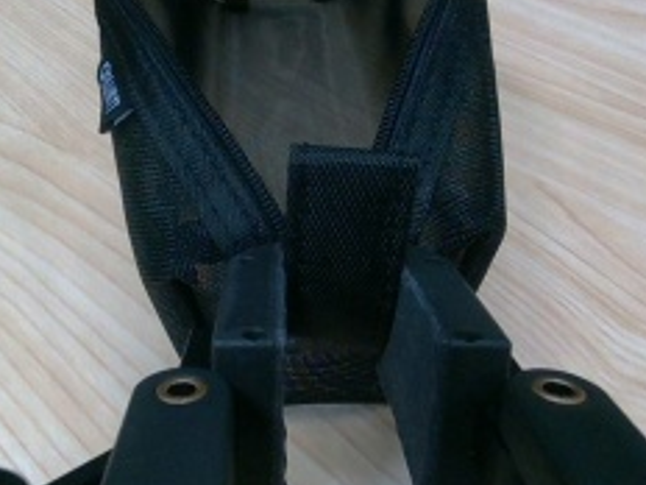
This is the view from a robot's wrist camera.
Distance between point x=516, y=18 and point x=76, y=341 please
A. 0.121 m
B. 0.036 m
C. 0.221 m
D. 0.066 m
C.
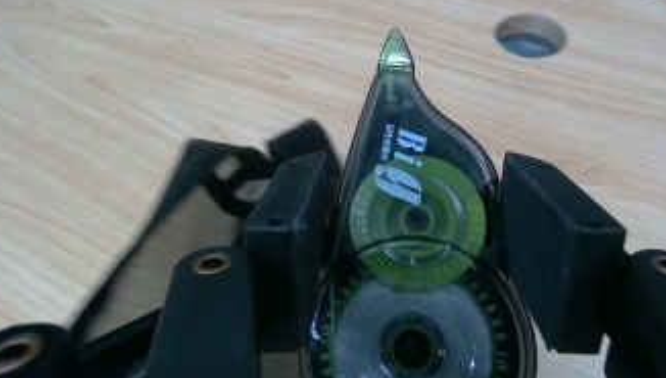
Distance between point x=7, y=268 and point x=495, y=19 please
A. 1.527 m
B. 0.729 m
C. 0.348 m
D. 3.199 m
C.
